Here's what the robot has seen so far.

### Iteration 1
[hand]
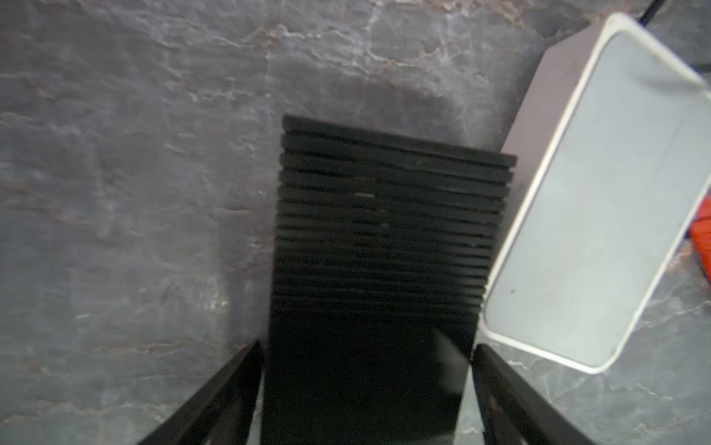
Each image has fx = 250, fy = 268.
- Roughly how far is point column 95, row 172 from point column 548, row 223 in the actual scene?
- 147 mm
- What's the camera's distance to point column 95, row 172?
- 79 mm
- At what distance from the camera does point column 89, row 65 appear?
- 74 mm

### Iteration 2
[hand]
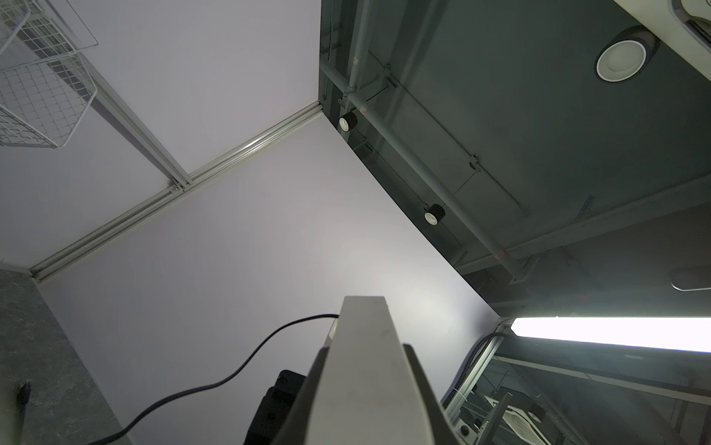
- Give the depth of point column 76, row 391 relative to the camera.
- 515 mm
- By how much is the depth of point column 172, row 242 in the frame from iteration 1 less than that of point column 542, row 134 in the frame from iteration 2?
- 2106 mm
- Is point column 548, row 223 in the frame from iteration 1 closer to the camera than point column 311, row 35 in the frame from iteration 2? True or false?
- true
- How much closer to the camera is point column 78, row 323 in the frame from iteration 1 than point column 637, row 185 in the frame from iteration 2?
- 1758 mm
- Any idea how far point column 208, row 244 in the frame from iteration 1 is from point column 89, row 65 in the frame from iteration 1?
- 59 mm
